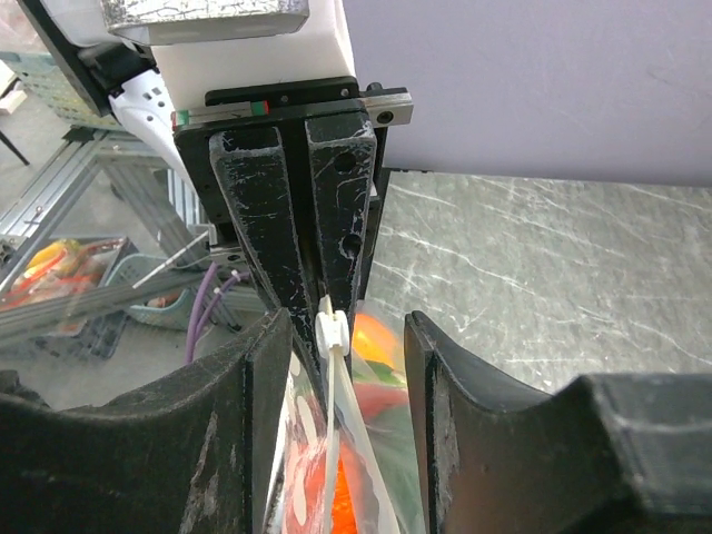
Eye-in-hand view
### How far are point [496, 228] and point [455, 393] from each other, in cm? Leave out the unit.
53.8

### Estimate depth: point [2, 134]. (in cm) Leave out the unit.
209.6

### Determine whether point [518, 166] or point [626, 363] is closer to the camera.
point [626, 363]

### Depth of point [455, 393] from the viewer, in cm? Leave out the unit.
7.5

